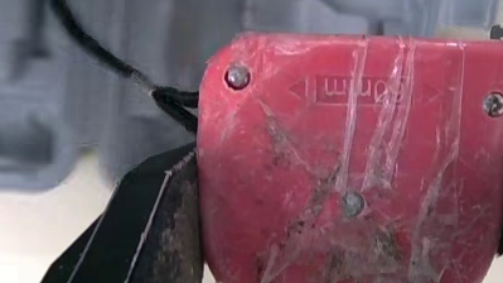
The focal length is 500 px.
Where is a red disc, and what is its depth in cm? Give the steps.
Pixel: (354, 152)
Edge pixels: (201, 184), (502, 197)
Span in the image = sqrt((502 - 201)**2 + (197 - 184)**2) = 301 px
Physical span ~ 5.4 cm
Distance from the camera = focal length * physical span / span in the image = 500 * 5.4 / 301 = 9.0 cm
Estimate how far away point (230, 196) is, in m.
0.087
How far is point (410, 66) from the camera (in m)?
0.085
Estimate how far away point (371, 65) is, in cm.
8.5
